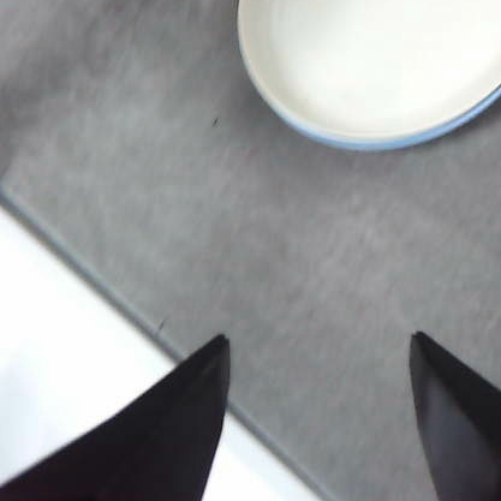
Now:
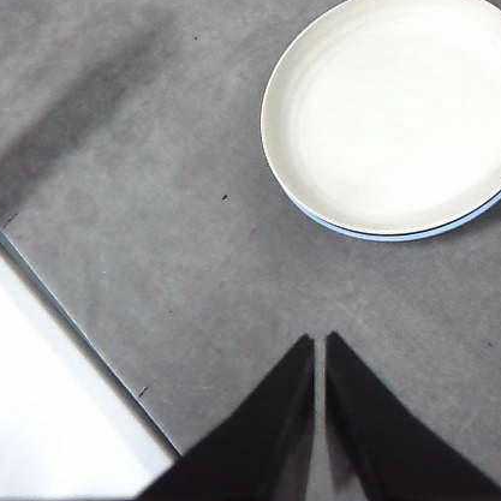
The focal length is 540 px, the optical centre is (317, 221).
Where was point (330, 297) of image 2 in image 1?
[338, 213]
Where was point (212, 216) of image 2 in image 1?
[205, 144]
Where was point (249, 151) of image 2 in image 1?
[235, 70]
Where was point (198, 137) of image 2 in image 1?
[180, 61]
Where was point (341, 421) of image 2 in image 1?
on the gripper
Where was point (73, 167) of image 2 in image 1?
[57, 110]
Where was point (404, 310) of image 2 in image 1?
[416, 217]
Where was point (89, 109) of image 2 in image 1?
[64, 47]
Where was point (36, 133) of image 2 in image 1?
[14, 80]
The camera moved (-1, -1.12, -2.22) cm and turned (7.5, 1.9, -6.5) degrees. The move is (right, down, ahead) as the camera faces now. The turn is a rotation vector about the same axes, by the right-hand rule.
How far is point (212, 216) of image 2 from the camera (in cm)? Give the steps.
Same point in image 1: (205, 144)
Lens distortion: small
Without the rotation = (205, 144) rotated by (-7.5, -1.9, 6.5) degrees = (193, 202)
Parallax in x = 193 - 212 = -19 px
Pixels from centre = 193 - 317 = -124 px
Depth = (focal length * move right - pixels from centre * move ahead) / parallax = (540 * (-1) - (-124) * (-2.22)) / (-19) = (-540 - 275.28) / (-19) = -815.28 / (-19) = 42.9 cm
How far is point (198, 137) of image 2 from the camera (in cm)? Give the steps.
Same point in image 1: (180, 61)
Lens distortion: small
Without the rotation = (180, 61) rotated by (-7.5, -1.9, 6.5) degrees = (180, 119)
Parallax in x = 180 - 198 = -18 px
Pixels from centre = 180 - 317 = -137 px
Depth = (focal length * move right - pixels from centre * move ahead) / parallax = (540 * (-1) - (-137) * (-2.22)) / (-18) = (-540 - 304.14) / (-18) = -844.14 / (-18) = 46.9 cm
